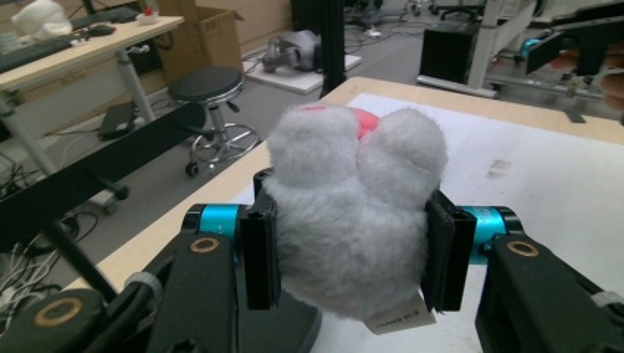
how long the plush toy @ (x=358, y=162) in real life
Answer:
2.4 in or so.
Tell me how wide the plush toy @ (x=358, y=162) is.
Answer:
1.6 in or so.
